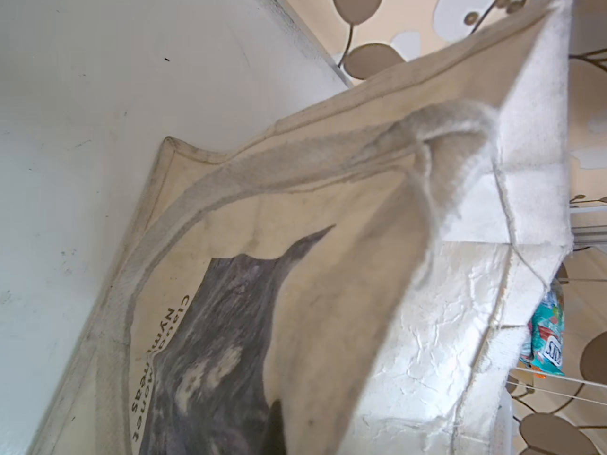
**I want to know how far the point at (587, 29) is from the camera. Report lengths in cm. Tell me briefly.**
Somewhere near 40.7 cm.

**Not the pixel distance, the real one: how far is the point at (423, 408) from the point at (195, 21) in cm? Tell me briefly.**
Just about 40.3 cm.

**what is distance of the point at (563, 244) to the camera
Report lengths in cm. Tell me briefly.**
Estimated at 20.7 cm.

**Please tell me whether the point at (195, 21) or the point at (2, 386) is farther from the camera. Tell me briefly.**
The point at (195, 21) is further away.

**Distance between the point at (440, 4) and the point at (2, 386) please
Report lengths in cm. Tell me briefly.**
roughly 57.5 cm

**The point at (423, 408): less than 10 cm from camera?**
No.

